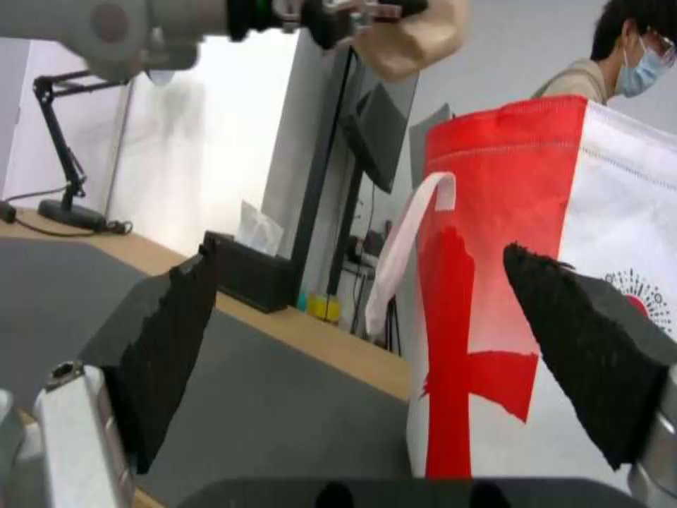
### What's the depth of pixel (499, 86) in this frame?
2637 mm

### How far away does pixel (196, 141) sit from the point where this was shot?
1056 mm

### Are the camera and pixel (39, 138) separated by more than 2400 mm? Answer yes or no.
no

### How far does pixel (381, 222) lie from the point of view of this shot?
2932 mm

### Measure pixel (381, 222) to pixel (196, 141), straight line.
2039 mm

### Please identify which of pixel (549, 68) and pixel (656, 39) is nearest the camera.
pixel (656, 39)

